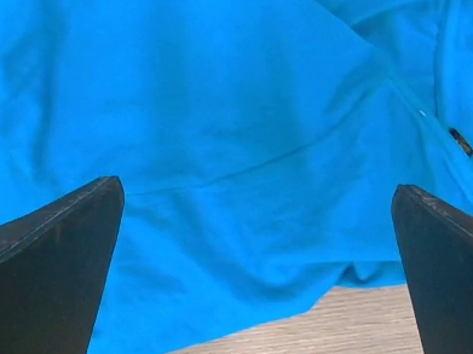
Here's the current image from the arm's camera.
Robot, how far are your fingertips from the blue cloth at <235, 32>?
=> about 0.130 metres
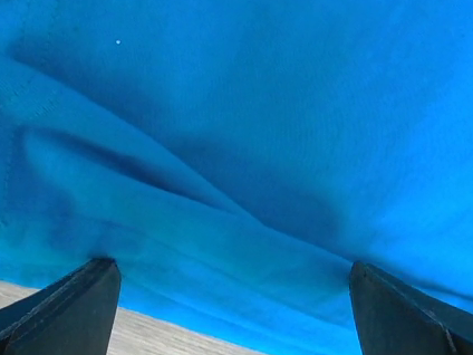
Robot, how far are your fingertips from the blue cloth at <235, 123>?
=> about 0.050 metres
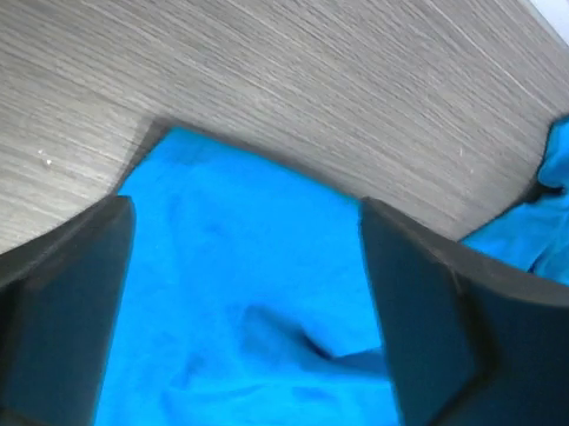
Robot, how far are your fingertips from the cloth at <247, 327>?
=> about 0.187 metres
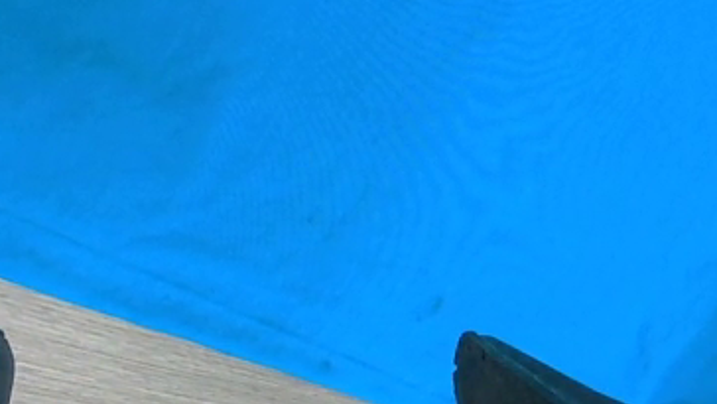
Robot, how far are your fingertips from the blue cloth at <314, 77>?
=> about 0.135 metres
